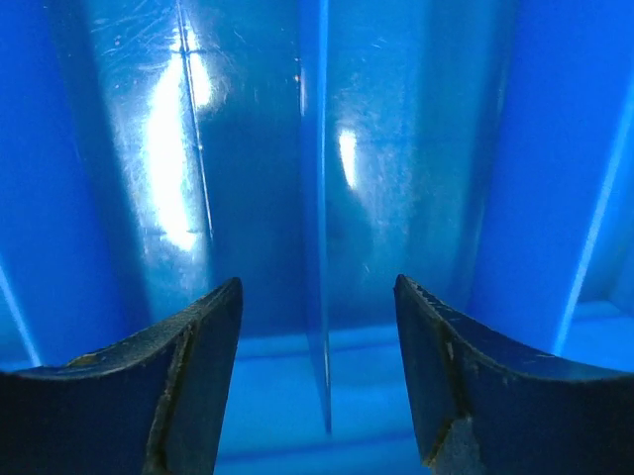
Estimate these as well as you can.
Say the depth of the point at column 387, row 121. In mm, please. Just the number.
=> 151
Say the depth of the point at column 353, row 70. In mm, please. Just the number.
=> 142
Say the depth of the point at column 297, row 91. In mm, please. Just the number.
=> 142
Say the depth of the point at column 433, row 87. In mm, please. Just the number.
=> 149
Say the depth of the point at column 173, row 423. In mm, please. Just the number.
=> 82
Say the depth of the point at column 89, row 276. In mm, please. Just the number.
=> 137
